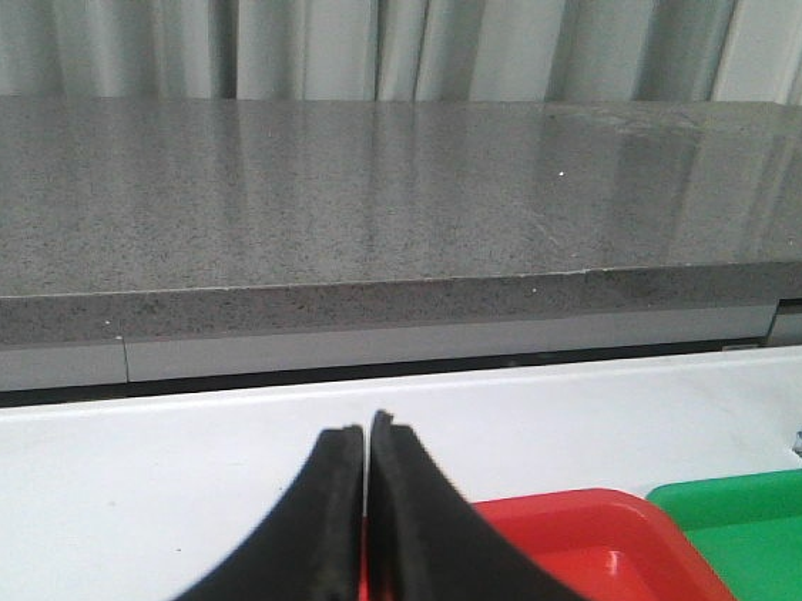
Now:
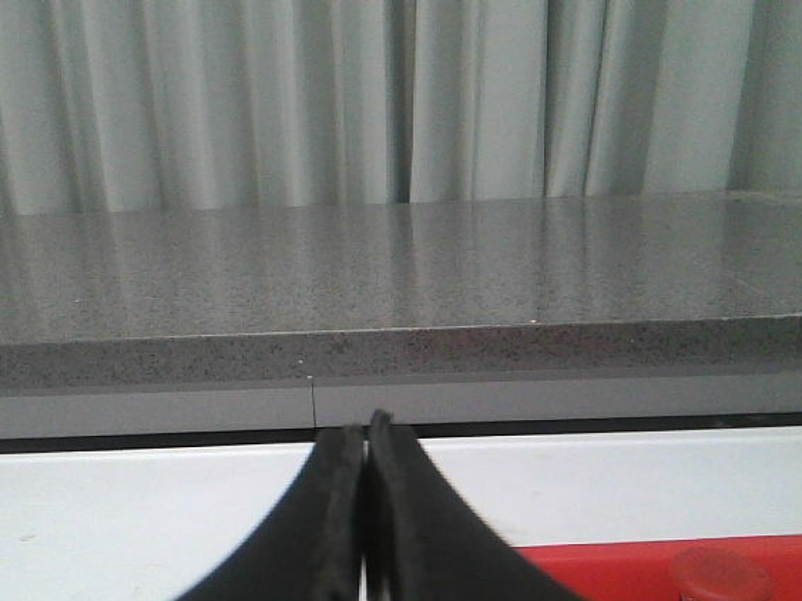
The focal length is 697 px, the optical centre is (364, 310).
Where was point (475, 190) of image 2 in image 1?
[305, 87]
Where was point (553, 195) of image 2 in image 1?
[384, 99]
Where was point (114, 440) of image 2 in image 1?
out of view
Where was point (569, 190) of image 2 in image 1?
[400, 93]
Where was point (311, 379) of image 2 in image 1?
[120, 339]
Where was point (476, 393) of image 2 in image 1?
[294, 345]
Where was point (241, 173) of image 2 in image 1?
[38, 54]
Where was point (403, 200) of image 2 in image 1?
[229, 94]
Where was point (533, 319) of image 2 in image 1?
[350, 275]
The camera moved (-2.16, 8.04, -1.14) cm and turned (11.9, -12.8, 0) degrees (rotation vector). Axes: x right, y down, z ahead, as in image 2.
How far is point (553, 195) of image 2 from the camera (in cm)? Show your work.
Match in image 1: (384, 99)
Lens distortion: small
With the camera's turn undone = (384, 99) rotated by (-11.9, 12.8, 0) degrees = (540, 246)
Shift in y = 246 − 195 = 51 px
Pixels from centre = 246 − 310 = -64 px
Depth = (focal length × move down − pixels from centre × move ahead) ÷ shift = (697 × 8.04 − (-64) × (-1.14)) ÷ 51 = (5603.88 − 72.96) ÷ 51 = 5530.92 ÷ 51 = 108.4 cm
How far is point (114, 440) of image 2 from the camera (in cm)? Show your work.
Match in image 1: out of view, so can't triangulate
Depth by eye ≈ 59.3 cm
